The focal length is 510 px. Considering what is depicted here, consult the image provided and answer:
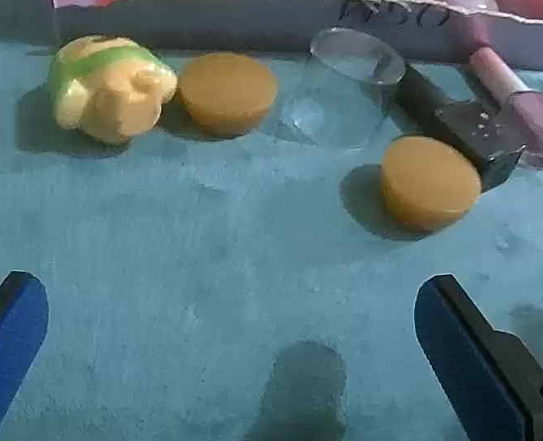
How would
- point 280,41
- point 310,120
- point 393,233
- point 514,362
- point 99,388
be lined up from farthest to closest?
1. point 280,41
2. point 310,120
3. point 393,233
4. point 99,388
5. point 514,362

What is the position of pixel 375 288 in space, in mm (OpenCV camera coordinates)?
(32, 22, 156)

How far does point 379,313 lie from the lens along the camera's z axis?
15.1cm

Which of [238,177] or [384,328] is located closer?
[384,328]

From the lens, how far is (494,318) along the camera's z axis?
155mm

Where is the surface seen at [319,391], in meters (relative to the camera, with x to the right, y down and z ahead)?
(0.014, 0.047, 0.132)

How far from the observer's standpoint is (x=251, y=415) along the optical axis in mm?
124

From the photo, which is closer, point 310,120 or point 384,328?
point 384,328

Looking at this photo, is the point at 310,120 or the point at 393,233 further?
the point at 310,120

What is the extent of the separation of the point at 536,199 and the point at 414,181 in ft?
0.236

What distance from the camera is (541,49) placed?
0.846 feet

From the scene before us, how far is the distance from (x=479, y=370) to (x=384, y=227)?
0.092 meters

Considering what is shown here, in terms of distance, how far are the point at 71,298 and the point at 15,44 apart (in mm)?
141

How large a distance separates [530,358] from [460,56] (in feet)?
0.698

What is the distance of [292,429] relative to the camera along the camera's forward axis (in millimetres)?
124

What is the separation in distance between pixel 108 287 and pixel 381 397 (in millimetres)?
83

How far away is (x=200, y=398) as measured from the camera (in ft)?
0.411

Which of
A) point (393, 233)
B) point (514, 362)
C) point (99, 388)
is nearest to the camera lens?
point (514, 362)

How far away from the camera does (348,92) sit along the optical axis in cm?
17.9

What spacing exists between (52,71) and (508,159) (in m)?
0.176

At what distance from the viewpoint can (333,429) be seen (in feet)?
0.411

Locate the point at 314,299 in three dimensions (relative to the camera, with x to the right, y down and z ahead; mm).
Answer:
(13, 24, 151)

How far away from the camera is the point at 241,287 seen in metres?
0.149
